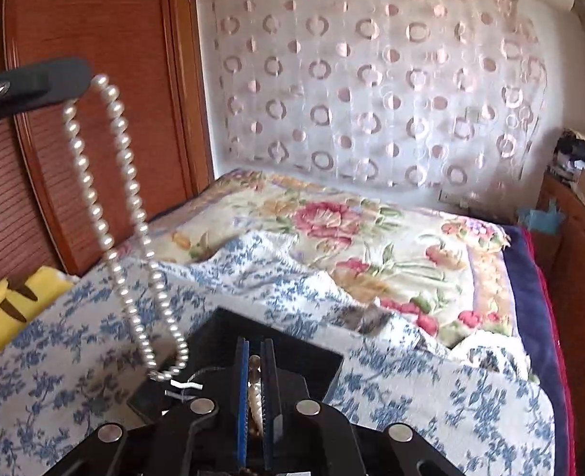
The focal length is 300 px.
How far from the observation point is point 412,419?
0.718ft

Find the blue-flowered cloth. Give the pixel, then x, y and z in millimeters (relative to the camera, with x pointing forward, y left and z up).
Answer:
(447,413), at (219, -157, -159)

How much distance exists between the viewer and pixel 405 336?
571mm

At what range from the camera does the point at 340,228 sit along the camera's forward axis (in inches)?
42.72

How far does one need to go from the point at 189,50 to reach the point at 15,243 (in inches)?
70.23

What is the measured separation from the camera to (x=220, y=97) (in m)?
2.040

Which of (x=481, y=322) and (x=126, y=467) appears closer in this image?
(x=126, y=467)

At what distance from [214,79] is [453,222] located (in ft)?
6.175

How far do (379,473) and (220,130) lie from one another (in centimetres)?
239.0

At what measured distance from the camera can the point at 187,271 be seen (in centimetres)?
64.5

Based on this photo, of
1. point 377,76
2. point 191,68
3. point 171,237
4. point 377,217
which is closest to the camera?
point 171,237

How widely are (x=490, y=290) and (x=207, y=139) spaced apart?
2.145m

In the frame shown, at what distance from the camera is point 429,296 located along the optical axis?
0.767 metres

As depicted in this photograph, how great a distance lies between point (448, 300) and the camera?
29.50 inches

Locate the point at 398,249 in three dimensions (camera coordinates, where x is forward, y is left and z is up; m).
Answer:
(0.986, -0.368, -0.031)

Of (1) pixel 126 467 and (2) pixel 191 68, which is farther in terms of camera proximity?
(2) pixel 191 68

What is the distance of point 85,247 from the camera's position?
832 millimetres

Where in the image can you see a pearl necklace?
[138, 215]

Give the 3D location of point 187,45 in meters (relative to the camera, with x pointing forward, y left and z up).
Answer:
(1.704, 0.681, 1.412)
